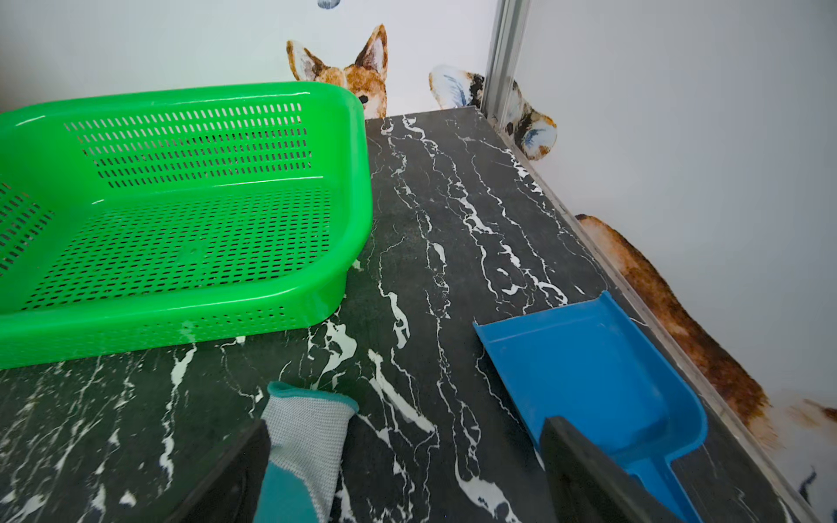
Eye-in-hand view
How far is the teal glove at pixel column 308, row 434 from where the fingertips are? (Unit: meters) Roughly 0.138 m.
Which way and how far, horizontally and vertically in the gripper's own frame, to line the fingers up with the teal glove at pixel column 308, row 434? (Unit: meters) Left 0.068 m, down 0.098 m.
